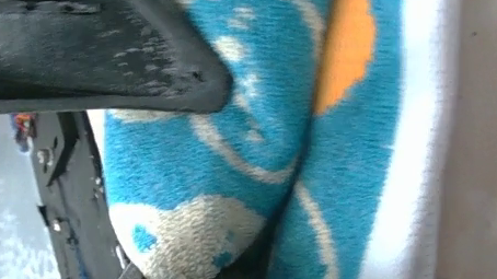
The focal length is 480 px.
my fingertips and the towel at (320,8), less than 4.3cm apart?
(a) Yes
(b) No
b
